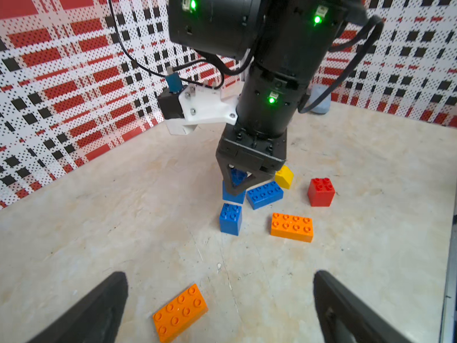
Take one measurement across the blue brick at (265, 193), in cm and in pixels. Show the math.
Physical size ≈ 6.5 cm
Edge pixels: (248, 201), (280, 188)
Size in the image = sqrt((280 - 248)^2 + (201 - 188)^2) = 35 px
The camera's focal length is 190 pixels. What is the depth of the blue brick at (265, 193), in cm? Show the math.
Depth = focal length * physical size / size in the image = 190 * 6.5 / 35 = 35.3 cm
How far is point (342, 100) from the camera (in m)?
0.701
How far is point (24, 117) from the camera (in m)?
0.438
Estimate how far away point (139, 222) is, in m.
0.373
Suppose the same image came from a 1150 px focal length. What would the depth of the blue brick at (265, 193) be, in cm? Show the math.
Depth = focal length * physical size / size in the image = 1150 * 6.5 / 35 = 213.6 cm
